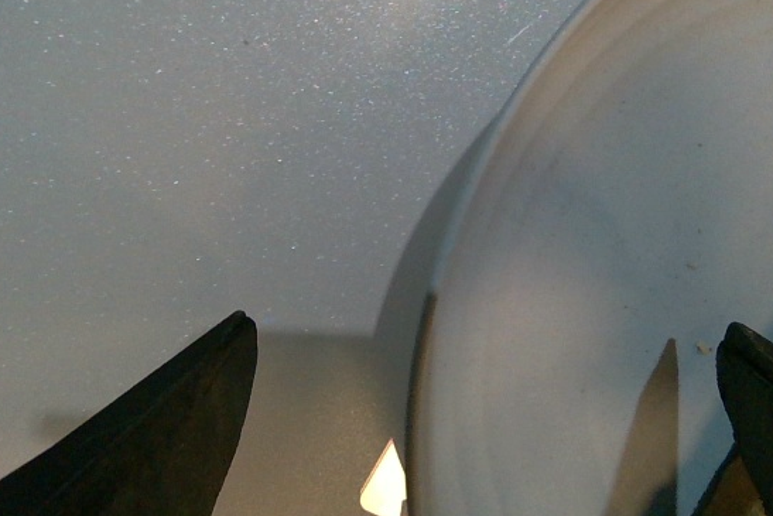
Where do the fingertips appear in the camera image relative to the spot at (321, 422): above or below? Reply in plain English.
In the camera image, the fingertips are above the spot at (321, 422).
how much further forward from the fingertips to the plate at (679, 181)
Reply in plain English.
Close to 2.4 centimeters.
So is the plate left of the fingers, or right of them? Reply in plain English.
Right, that's it.
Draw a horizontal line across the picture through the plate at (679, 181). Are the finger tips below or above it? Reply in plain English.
In the picture, the finger tips are below the plate at (679, 181).
